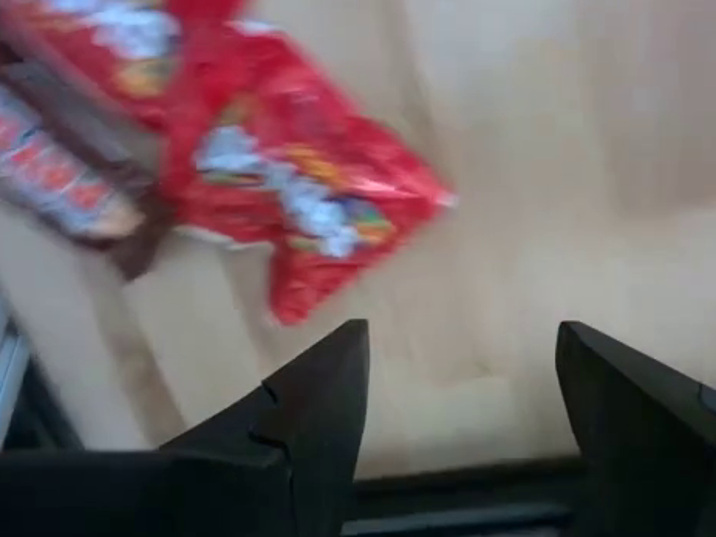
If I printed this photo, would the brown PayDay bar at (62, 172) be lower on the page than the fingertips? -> No.
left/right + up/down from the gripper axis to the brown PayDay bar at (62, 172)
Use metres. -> Shift 0.125 m left and 0.028 m up.
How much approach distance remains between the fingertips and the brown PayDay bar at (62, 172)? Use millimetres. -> Close to 60 mm.
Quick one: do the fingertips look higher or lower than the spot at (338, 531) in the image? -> In the image, the fingertips appear higher than the spot at (338, 531).
